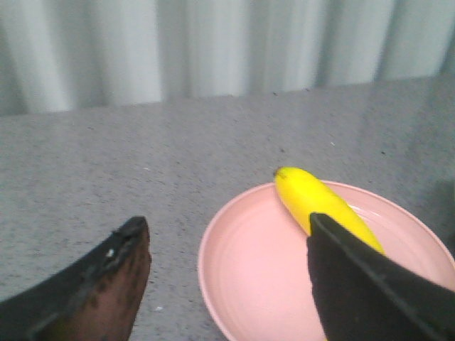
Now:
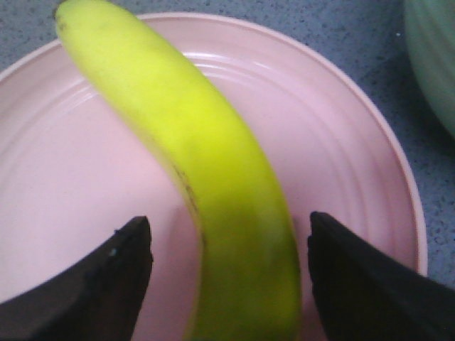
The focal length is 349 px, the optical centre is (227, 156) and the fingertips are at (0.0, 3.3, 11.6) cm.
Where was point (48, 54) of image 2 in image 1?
[265, 189]
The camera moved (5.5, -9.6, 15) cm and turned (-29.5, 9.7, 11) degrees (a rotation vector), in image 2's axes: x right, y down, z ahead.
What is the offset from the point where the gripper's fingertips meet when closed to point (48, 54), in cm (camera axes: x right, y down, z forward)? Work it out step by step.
Match in image 1: (265, 189)
Lens distortion: small
With the camera's turn undone = (265, 189) rotated by (29.5, -9.7, -11) degrees = (193, -2)
Shift in x = 193 - 48 = 145 px
Pixels from centre = 193 - 227 = -34 px
Depth = (focal length * move right - pixels from centre * move ahead) / shift = (349 * 5.5 - (-34) * 15) / 145 = (1919.5 - (-510)) / 145 = 2429.5 / 145 = 16.8 cm
Right of the camera ~ -8.5 cm
Down from the camera ~ -4.8 cm
From the fingertips = (right, down, depth) - fingertips = (-8.5, -4.8, 16.8) - (0.0, 3.3, 11.6) = (-8.5, -8.1, 5.2) cm
Between the fingers? no
